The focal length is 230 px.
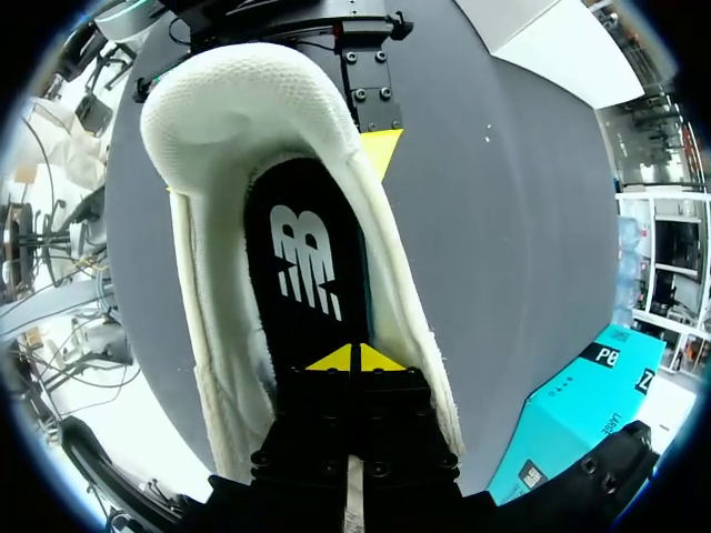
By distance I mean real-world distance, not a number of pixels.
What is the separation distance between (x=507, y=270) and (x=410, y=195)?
4.20 inches

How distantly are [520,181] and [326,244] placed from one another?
18.3 centimetres

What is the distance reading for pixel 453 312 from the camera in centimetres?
16.7

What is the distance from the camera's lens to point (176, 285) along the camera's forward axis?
0.137 m

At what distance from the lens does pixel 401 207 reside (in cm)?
15.3

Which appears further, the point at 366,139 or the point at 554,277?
the point at 554,277

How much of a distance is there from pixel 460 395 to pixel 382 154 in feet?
0.691

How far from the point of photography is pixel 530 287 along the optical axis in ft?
0.585

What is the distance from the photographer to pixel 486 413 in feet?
0.627

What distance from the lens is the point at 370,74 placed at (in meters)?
0.084

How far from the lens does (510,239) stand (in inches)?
6.65

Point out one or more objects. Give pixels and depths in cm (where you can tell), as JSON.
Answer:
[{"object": "shoe", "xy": [266, 101]}, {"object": "black insole", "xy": [306, 254], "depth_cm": 10.7}]

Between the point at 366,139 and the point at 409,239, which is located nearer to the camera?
the point at 366,139

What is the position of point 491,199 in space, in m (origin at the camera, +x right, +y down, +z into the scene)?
(0.108, -0.050, 0.163)

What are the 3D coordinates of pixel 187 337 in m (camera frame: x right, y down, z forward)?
(-0.133, 0.059, 0.142)

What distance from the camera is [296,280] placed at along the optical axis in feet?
0.363

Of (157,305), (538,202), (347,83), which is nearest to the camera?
(347,83)

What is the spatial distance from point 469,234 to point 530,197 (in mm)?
86
